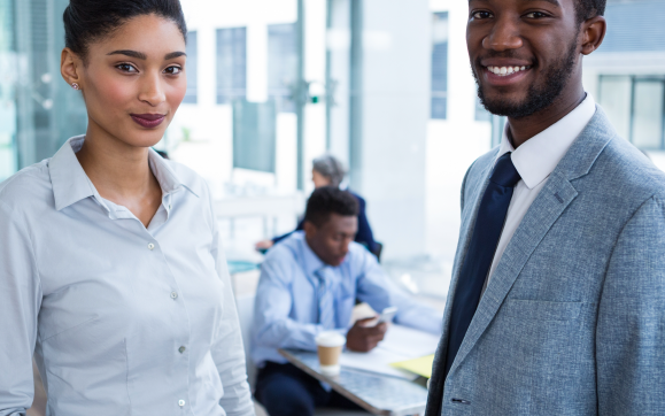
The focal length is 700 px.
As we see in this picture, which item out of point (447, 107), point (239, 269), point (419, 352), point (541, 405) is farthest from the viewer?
point (447, 107)

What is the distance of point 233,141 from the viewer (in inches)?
252

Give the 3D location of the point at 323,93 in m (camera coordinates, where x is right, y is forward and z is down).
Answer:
(-0.09, 6.69, -1.09)

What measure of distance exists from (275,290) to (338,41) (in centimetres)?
416

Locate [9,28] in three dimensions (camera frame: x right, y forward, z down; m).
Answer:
(-2.54, 5.51, -1.41)

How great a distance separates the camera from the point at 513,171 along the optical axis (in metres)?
1.18

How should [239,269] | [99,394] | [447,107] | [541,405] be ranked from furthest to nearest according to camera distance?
1. [447,107]
2. [239,269]
3. [99,394]
4. [541,405]

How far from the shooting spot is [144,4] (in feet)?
3.93

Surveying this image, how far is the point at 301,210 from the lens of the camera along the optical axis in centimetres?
644

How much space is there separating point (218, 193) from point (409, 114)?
189 cm

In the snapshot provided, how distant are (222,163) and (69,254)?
523 cm

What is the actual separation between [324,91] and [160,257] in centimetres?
557

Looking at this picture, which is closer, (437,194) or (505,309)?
(505,309)

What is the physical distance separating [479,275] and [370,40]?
5.64 m

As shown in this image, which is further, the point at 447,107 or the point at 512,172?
the point at 447,107

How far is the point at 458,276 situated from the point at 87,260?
64 centimetres

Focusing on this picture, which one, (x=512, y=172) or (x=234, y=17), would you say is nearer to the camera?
(x=512, y=172)

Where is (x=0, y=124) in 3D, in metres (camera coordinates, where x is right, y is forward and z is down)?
(-2.63, 5.60, -0.66)

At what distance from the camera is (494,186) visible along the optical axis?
3.97 ft

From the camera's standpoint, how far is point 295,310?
117 inches

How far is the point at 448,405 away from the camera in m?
1.13

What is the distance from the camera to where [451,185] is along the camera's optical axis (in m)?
6.25

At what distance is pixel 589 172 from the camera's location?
103cm
